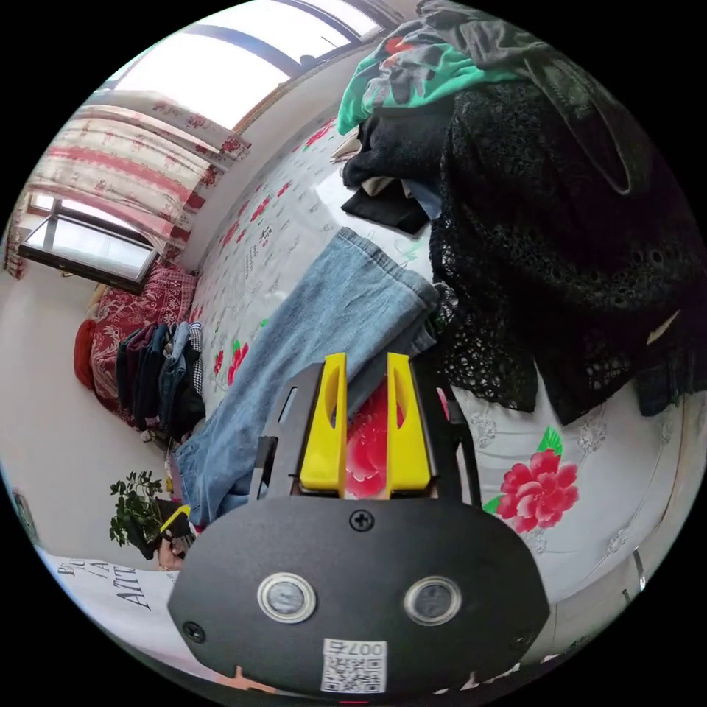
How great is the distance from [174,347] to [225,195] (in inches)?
49.22

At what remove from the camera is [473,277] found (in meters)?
0.168

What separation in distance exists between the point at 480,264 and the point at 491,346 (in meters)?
0.075

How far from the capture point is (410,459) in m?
0.065

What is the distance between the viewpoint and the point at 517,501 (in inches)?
4.92

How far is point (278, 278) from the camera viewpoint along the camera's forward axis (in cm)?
44.3

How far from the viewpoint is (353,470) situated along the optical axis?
23.1 centimetres

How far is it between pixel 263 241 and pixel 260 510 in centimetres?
74.5

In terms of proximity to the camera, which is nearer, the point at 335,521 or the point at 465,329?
the point at 335,521

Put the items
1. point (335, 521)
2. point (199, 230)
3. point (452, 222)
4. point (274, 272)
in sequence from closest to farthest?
point (335, 521)
point (452, 222)
point (274, 272)
point (199, 230)

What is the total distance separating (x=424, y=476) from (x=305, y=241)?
48.5cm

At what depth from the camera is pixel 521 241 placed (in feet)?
0.353

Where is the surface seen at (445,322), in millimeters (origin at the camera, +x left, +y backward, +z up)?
(-93, -193, 40)

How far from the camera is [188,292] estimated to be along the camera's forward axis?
1.199 m

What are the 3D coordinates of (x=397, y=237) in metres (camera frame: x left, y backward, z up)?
(-0.065, -0.264, 0.181)

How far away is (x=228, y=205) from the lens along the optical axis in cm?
110.8

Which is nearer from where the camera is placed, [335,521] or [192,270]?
[335,521]

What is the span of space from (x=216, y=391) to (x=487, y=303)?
26.82 inches

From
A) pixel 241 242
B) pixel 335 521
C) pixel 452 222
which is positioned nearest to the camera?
pixel 335 521

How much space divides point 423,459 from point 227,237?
4.828ft

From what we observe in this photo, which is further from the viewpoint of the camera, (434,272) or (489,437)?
(434,272)

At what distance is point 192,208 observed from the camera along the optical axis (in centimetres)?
94.8

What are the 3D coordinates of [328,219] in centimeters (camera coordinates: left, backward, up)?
(5.2, -37.9, 30.4)
